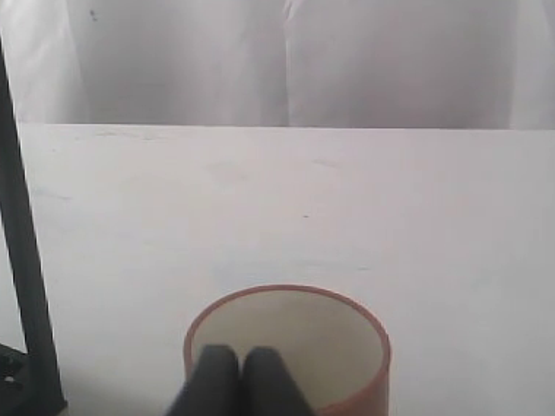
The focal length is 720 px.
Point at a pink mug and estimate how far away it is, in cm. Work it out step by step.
Position in the image: (330, 358)
Edges: (214, 303), (388, 405)
Span in the image = √((388 − 214)² + (405 − 303)²) = 202 px
Actual span ≈ 8.6 cm
Depth = focal length × actual span ÷ span in the image = 720 × 8.6 ÷ 202 = 30.7 cm
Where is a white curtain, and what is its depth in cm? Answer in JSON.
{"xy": [323, 9], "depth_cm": 76.7}
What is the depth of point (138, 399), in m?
0.41
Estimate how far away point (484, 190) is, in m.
0.65
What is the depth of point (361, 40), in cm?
77.7
